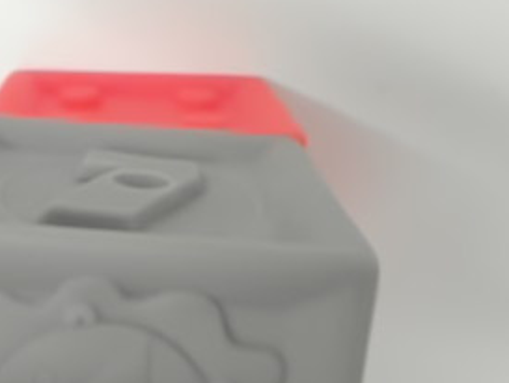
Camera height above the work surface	20 cm.
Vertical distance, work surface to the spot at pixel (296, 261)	10 cm.
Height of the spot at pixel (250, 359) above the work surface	10 cm.
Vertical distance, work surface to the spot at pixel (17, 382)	10 cm.
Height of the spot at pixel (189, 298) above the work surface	10 cm.
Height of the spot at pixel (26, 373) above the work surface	10 cm.
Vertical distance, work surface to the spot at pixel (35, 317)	10 cm.
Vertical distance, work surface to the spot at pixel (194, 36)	0 cm.
